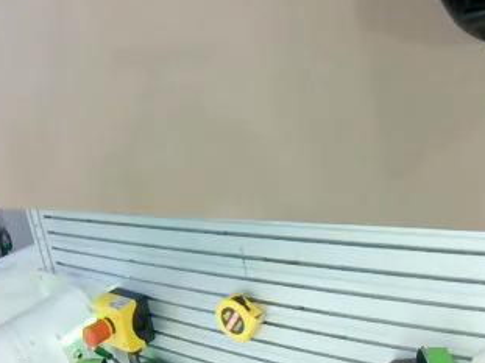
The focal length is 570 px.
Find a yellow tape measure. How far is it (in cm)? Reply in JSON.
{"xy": [239, 317], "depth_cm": 72.1}
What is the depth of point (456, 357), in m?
0.56
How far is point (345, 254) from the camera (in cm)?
61.3
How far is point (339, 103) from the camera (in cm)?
40.2
